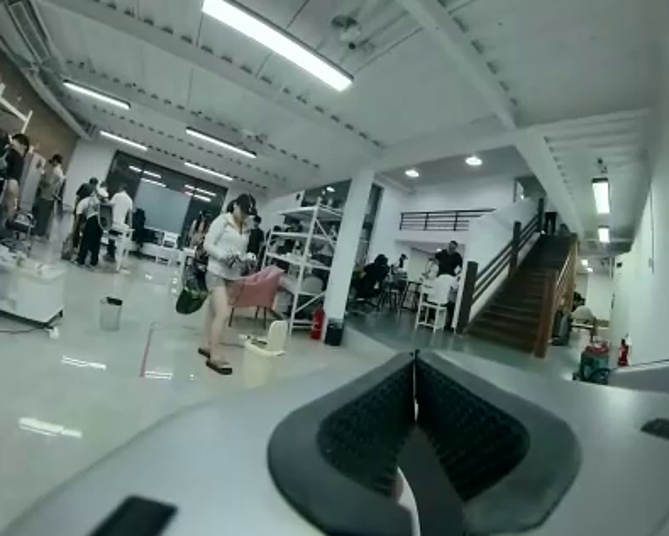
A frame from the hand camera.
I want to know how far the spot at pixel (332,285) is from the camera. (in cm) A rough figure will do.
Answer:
Somewhere near 382 centimeters.
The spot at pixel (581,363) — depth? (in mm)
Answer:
The camera is 1840 millimeters from the spot at pixel (581,363).
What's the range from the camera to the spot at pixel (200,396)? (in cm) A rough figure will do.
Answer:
Close to 182 centimeters.
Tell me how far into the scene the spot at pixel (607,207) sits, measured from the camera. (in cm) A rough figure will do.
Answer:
The camera is 212 centimeters from the spot at pixel (607,207).
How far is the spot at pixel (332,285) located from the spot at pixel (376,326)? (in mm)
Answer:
Roughly 920 millimeters in a straight line.
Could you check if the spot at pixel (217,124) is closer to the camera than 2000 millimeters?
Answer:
no
